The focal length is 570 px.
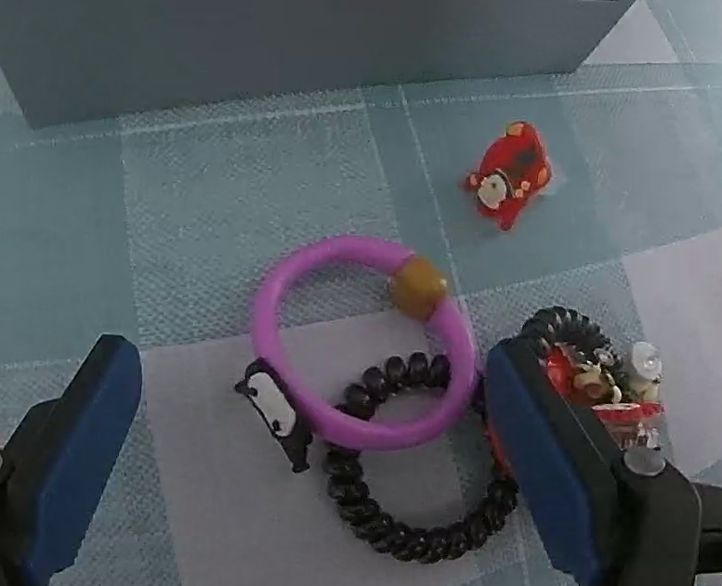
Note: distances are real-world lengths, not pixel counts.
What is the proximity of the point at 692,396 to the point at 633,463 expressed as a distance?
0.10 m

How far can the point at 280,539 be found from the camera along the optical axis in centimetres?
12.4

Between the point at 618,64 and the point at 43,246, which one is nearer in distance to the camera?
the point at 43,246

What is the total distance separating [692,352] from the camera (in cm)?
16.3

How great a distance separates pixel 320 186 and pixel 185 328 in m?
0.05

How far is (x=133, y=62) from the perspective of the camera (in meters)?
0.12

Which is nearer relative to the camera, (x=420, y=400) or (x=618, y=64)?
(x=420, y=400)

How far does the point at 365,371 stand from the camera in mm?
139

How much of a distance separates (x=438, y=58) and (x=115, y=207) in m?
0.10

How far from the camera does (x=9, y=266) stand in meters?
0.12

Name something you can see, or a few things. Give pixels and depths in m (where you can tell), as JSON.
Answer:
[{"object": "black coiled hair tie", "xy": [423, 511]}, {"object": "grey box", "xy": [310, 35], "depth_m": 0.130}, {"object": "small black-and-white charm", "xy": [277, 408], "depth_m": 0.112}, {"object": "purple bracelet", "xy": [362, 343]}, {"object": "red charm ring", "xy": [506, 176]}]

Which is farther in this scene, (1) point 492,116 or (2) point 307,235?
(1) point 492,116

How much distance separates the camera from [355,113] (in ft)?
0.52

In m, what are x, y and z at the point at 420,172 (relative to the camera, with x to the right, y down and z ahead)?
(0.017, -0.033, 0.157)

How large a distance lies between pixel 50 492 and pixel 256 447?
62mm

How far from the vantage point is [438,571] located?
130 millimetres

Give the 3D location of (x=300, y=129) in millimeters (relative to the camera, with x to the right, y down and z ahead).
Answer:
(-16, -45, 152)

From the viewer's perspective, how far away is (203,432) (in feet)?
0.41
